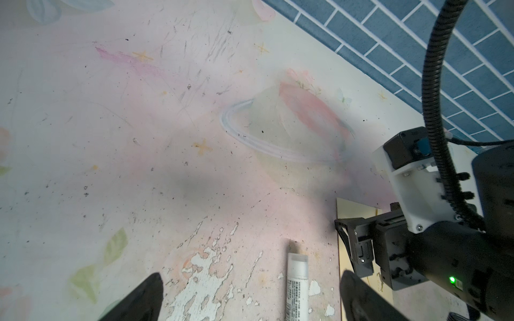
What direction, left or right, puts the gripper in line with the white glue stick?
right
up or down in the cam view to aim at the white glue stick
down
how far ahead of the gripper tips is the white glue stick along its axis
approximately 6.6 cm
